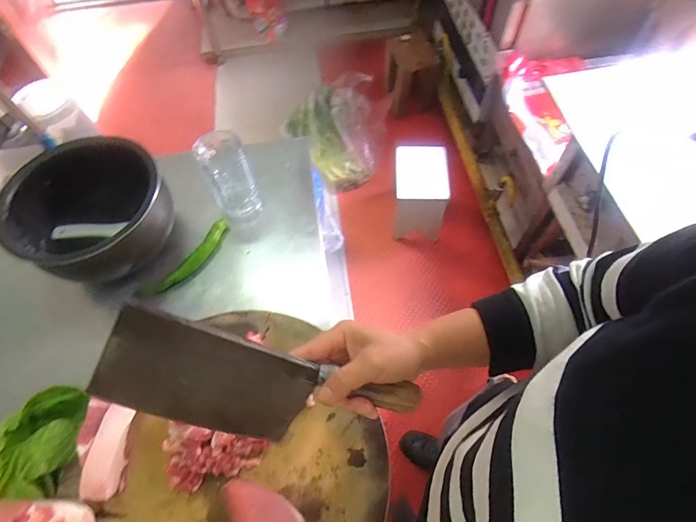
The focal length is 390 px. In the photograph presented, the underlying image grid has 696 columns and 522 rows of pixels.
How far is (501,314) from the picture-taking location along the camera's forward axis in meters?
0.362

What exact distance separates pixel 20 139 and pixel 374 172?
1.739m

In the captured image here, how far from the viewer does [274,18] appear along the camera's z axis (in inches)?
84.88

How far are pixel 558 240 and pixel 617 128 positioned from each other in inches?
13.78

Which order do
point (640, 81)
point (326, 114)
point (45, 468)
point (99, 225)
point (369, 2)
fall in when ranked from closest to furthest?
point (45, 468) < point (99, 225) < point (640, 81) < point (326, 114) < point (369, 2)

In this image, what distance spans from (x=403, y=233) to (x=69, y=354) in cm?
117.0

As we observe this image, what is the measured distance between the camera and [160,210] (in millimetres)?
613

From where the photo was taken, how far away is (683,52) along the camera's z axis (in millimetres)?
903

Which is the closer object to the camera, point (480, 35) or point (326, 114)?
point (480, 35)

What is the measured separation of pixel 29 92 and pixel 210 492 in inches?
82.61

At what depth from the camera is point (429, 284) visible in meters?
1.590

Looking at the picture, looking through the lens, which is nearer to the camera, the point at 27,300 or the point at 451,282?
the point at 27,300

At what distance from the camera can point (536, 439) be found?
20.8cm

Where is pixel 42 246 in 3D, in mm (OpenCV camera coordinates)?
(-487, -24, 616)

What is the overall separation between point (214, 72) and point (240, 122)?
1.246ft

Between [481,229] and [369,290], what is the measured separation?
525mm

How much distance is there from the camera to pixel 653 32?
117.1 centimetres

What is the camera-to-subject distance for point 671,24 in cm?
114.0

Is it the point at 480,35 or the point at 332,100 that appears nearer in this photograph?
the point at 480,35

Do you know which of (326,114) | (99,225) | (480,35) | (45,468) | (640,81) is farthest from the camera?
(326,114)

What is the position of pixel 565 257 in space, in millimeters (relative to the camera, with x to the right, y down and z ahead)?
(710, -10, 1264)

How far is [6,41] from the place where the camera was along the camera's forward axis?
5.987ft

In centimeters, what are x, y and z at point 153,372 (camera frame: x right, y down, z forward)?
(-16.0, 9.2, 31.9)
